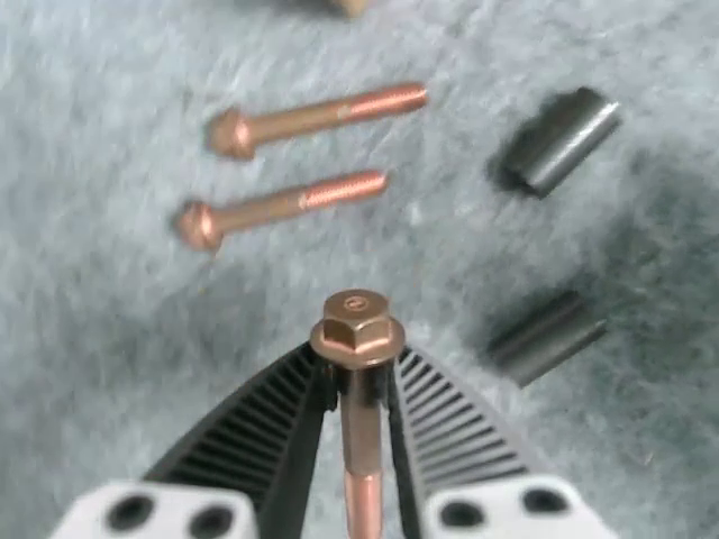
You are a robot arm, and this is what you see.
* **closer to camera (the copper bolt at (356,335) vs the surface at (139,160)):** The copper bolt at (356,335).
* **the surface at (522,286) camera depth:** 0.177 metres.
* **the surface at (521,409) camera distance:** 0.179 metres.
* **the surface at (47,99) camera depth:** 0.197 metres.
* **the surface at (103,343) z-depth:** 0.199 metres.
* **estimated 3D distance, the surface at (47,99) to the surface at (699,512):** 0.282 metres.
